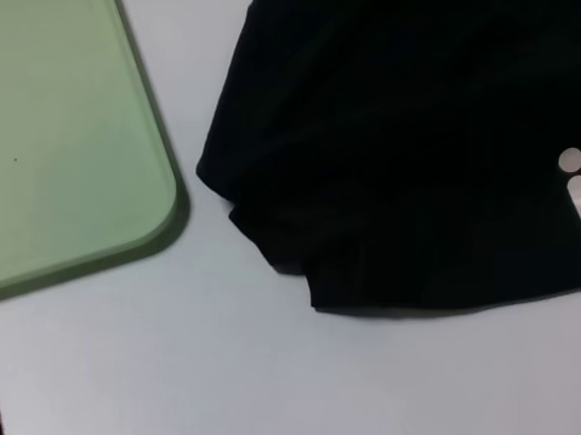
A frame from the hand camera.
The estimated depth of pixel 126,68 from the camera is 45.4 cm.
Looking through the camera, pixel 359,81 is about 44.4 cm away.
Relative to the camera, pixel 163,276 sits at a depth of 39.4 cm.
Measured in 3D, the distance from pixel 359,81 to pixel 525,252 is 13.8 cm.
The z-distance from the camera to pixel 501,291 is 38.9 cm.
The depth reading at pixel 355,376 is 36.7 cm.
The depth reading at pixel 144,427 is 35.3 cm.
